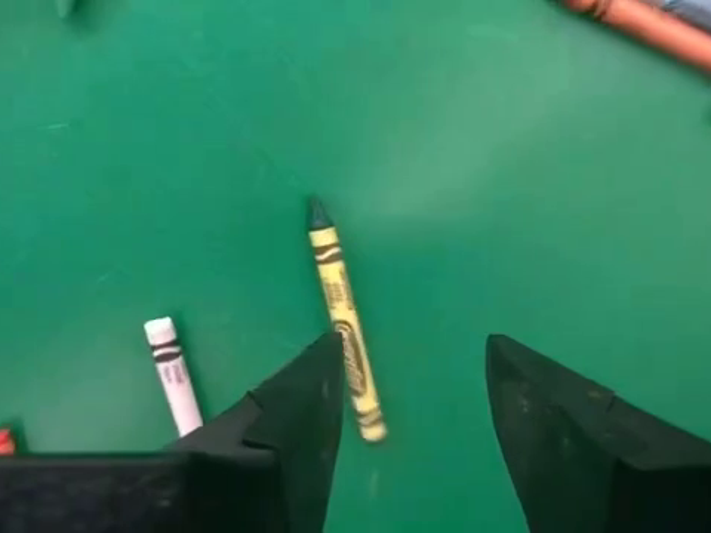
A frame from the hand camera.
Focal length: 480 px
I need to know if the yellow crayon at pixel x=344, y=320 is closer than 70mm to the camera. (Y/N)
N
Give me the range from the camera to point x=350, y=413. A rough figure will do. Reply in plain English.
173mm.
Could you tell me how far apart point x=560, y=277 and the yellow crayon at pixel x=344, y=320 really are? A rough figure will do. Reply in plain English.
Estimated: 81mm.
